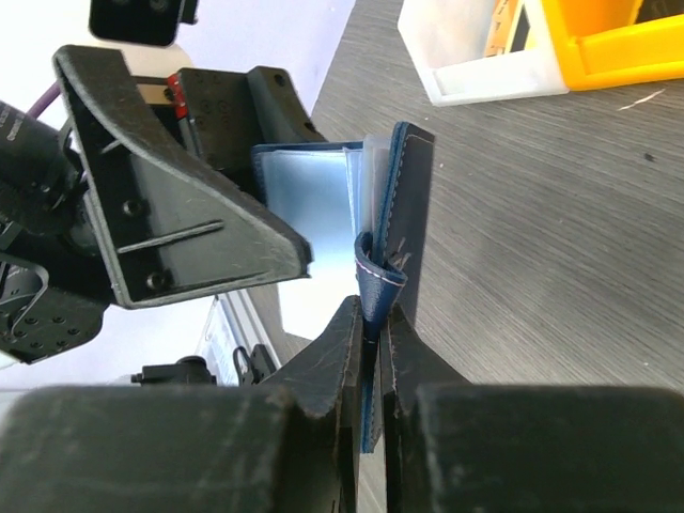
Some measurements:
pixel (392, 162) z distance from camera: 5.1 inches
d(pixel (392, 162), pixel (187, 165)): 3.1 inches
camera-to-pixel (361, 33) distance: 21.4 inches
pixel (637, 129) vs pixel (200, 152) depth delta: 1.3 inches
pixel (378, 157) camera depth: 5.3 inches
